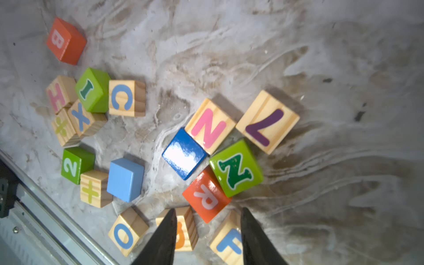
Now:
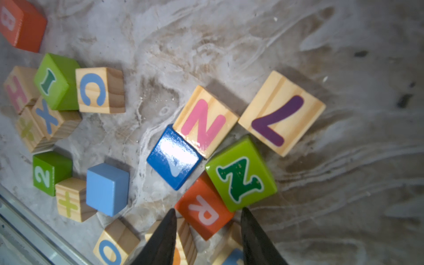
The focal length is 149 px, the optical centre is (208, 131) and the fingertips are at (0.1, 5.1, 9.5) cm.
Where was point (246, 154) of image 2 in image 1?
[241, 151]
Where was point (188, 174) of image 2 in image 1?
[195, 166]
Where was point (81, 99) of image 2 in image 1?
[111, 104]
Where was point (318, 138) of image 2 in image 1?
[297, 142]
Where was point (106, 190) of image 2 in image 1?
[125, 180]
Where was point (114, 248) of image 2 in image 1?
[127, 231]
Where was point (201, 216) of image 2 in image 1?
[204, 202]
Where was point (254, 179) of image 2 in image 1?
[246, 170]
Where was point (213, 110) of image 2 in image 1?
[217, 117]
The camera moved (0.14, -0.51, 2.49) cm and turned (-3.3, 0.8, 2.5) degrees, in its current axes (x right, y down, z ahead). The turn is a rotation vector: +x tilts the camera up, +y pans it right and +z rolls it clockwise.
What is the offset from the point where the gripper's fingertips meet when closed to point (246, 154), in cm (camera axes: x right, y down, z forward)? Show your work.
Same point in image 1: (241, 151)
Lens distortion: small
Corrected for the turn = (241, 151) rotated by (3.3, -0.8, -2.5) degrees = (239, 141)
Shift in y = 141 − 154 = -13 px
Pixels from centre = 141 − 131 = 10 px
Depth = (focal length × move down − pixels from centre × move ahead) ÷ shift = (149 × (-0.51) − 10 × 2.49) ÷ (-13) = (-75.99 − 24.9) ÷ (-13) = -100.89 ÷ (-13) = 7.8 cm
Right of the camera = (x − centre x) × depth ÷ focal length = (246 − 208) × 7.8 ÷ 149 = 2.0 cm
Down from the camera = (y − centre y) × depth ÷ focal length = (154 − 131) × 7.8 ÷ 149 = 1.2 cm
Offset = (right, down, depth) − fingertips = (2.0, 1.2, 7.8) − (0.1, 5.1, 9.5) = (1.9, -3.9, -1.7) cm
Between the fingers? no
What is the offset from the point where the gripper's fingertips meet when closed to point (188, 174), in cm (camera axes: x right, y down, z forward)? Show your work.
Same point in image 1: (195, 166)
Lens distortion: small
Corrected for the turn = (195, 166) rotated by (3.3, -0.8, -2.5) degrees = (194, 158)
Shift in y = 158 − 174 = -16 px
Pixels from centre = 158 − 131 = 27 px
Depth = (focal length × move down − pixels from centre × move ahead) ÷ shift = (149 × (-0.51) − 27 × 2.49) ÷ (-16) = (-75.99 − 67.23) ÷ (-16) = -143.22 ÷ (-16) = 9.0 cm
Right of the camera ≈ -1.2 cm
Down from the camera ≈ 2.4 cm
Offset = (right, down, depth) − fingertips = (-1.2, 2.4, 9.0) − (0.1, 5.1, 9.5) = (-1.3, -2.7, -0.5) cm
Between the fingers? no
